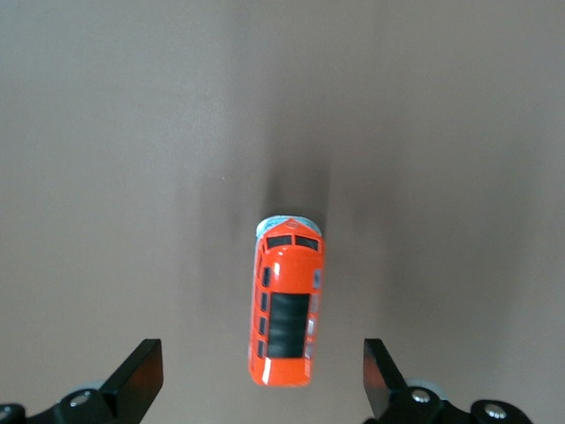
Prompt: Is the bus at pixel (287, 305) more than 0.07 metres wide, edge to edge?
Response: No

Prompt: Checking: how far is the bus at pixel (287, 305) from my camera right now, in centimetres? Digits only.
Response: 23.2

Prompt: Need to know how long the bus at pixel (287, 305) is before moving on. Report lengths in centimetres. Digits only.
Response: 12.3

